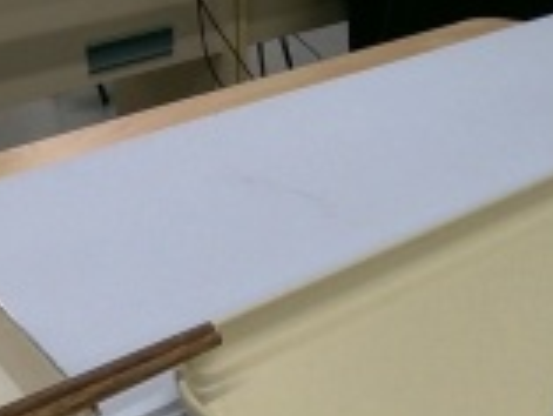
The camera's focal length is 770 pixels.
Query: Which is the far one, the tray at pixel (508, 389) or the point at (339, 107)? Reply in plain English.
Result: Of the tray at pixel (508, 389) and the point at (339, 107), the one with the larger depth is the point at (339, 107).
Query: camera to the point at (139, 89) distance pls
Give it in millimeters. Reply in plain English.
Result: In this image, the depth of the point at (139, 89) is roughly 2074 mm.
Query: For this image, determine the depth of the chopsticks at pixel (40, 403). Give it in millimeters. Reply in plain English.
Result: The chopsticks at pixel (40, 403) sits 207 mm from the camera.
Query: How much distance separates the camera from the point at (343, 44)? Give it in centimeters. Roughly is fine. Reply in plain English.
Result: From where the picture was taken, the point at (343, 44) is about 219 cm away.
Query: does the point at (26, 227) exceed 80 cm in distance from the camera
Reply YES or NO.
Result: NO
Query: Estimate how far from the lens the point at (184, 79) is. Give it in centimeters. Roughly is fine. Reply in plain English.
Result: Relative to the camera, the point at (184, 79) sits at a depth of 190 cm.
